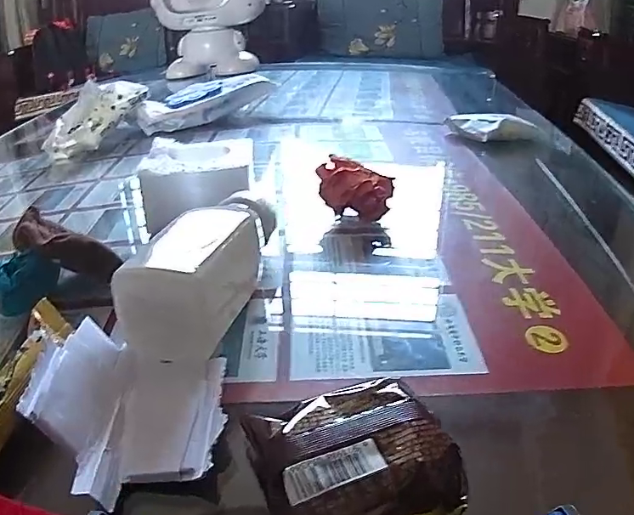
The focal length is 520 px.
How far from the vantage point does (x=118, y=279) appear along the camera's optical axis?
233 millimetres

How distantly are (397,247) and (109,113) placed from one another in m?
0.459

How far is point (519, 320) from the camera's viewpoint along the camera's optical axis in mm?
283

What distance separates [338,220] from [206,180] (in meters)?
0.103

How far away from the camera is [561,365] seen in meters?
0.248

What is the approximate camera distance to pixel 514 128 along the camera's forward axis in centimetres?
61.3

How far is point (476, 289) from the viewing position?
12.28 inches

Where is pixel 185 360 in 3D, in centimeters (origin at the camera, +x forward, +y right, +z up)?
(24.1, -6.3, -4.8)

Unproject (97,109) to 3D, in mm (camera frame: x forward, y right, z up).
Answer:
(651, -294, 214)

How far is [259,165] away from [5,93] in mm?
1871

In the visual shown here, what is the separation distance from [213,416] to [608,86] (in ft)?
5.494

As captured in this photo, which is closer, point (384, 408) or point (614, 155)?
point (384, 408)

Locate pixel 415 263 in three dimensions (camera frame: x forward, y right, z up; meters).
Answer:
(0.342, 0.064, -0.003)

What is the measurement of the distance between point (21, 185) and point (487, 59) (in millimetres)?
1777

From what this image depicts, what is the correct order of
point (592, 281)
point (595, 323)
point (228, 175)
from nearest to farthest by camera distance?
point (595, 323) < point (592, 281) < point (228, 175)

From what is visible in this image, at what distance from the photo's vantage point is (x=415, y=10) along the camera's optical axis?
195.7 cm

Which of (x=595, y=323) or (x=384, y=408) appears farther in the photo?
(x=595, y=323)

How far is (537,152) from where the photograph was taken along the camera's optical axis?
1.929ft

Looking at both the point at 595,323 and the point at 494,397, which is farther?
the point at 595,323

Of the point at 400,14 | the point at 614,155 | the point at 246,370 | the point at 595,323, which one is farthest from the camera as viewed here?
the point at 400,14

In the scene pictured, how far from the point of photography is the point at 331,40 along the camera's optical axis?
202.6cm

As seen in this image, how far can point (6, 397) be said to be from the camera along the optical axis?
0.197 metres

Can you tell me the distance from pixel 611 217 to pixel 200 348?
0.379m
